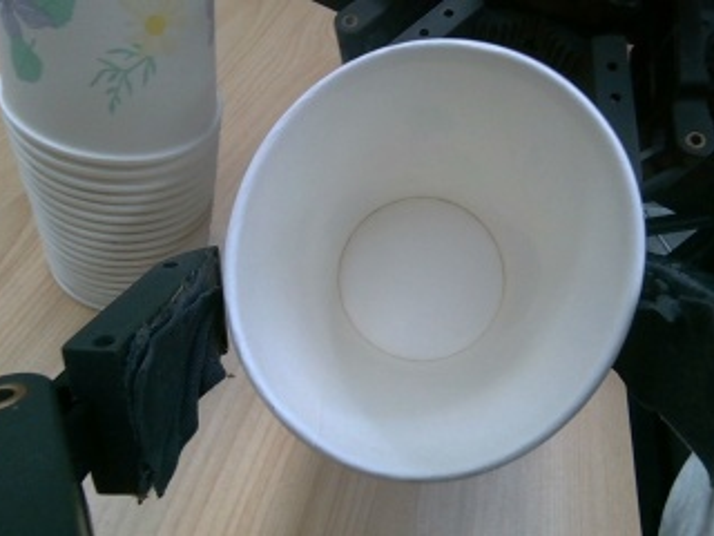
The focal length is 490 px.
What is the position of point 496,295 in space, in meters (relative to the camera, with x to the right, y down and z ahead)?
(0.036, 0.007, 0.125)

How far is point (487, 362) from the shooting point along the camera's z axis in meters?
0.113

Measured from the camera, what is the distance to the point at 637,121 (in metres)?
0.144

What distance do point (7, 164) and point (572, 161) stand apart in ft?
0.929

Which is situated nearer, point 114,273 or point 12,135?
point 12,135

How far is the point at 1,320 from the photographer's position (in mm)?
210

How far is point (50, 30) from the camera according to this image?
0.423 feet

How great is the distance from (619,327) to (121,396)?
72mm

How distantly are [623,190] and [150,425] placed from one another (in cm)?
8.1

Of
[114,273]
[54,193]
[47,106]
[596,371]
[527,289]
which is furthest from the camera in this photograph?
[114,273]

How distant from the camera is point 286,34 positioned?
16.51 inches

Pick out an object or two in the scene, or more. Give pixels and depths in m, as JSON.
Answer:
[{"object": "cup", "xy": [420, 278], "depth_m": 0.127}]

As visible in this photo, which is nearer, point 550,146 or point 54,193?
point 550,146

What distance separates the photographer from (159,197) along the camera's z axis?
17.8 cm

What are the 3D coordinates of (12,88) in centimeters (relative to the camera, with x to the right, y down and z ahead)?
(-10.3, -5.4, 14.7)

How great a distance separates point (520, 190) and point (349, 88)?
0.146ft

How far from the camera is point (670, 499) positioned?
25.9cm

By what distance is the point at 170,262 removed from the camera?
9.2cm
